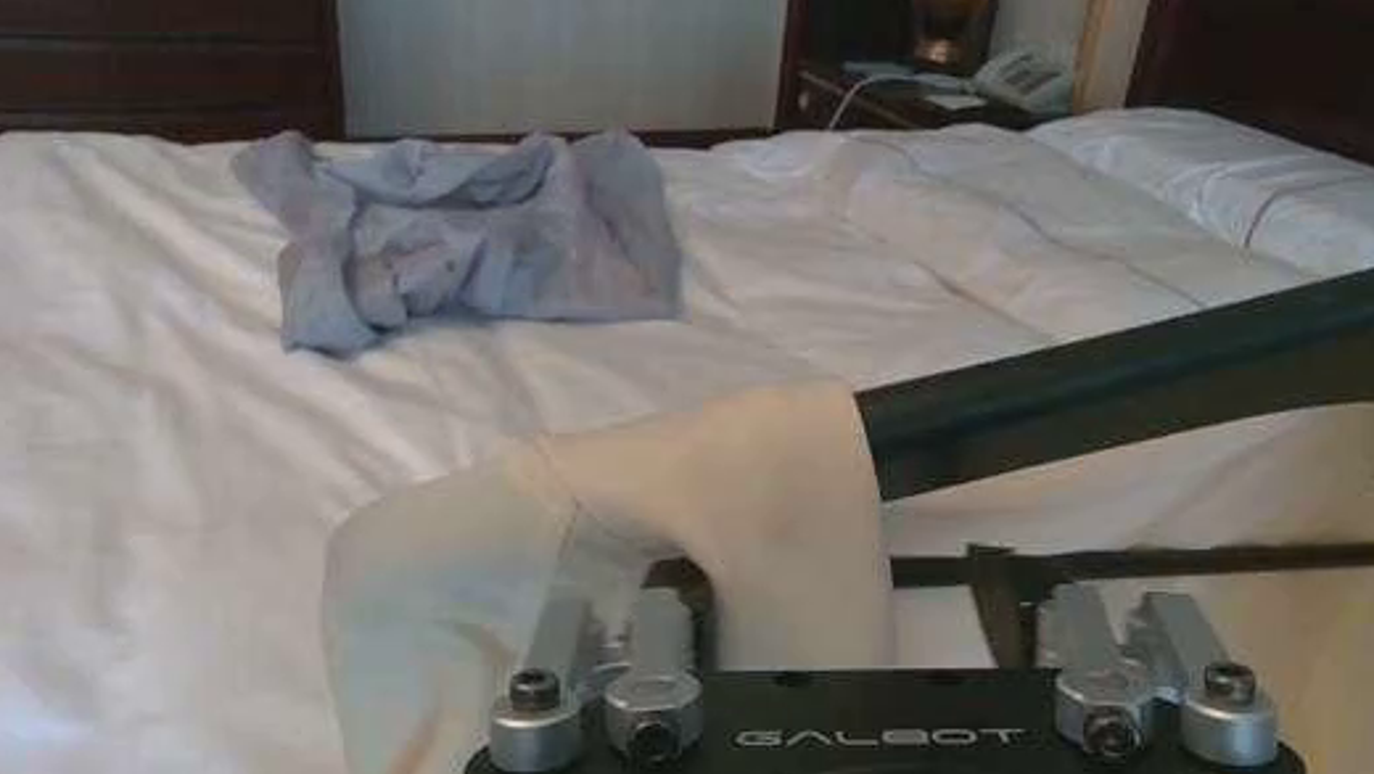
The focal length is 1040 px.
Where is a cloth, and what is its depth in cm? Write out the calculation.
Position in the image: (550, 228)
Edges: (289, 243), (675, 243)
Size in the image = 675 - 289 = 386 px
Physical size ≈ 42.2 cm
Distance = focal length * physical size / size in the image = 1040 * 42.2 / 386 = 113.7 cm
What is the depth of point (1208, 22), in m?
2.15
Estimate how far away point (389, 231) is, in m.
1.05
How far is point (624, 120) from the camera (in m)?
3.73
